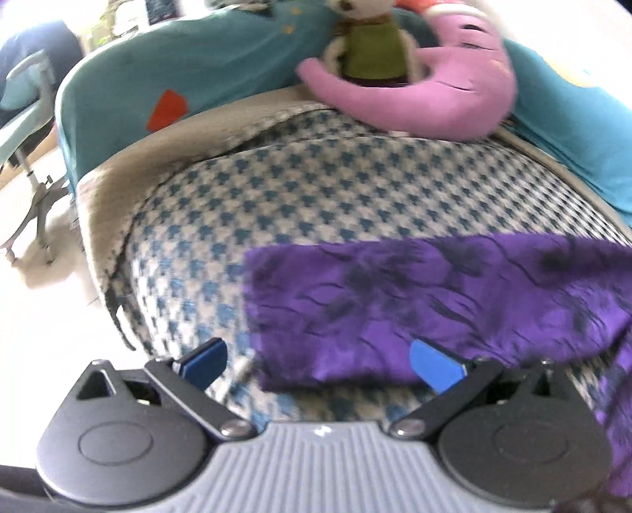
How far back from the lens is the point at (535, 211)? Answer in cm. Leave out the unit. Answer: 27.3
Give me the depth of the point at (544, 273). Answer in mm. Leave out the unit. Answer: 206
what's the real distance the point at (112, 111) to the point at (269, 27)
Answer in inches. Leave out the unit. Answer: 8.9
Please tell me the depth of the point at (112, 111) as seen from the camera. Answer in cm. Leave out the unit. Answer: 22.6
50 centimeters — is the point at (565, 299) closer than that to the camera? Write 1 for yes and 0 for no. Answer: 1
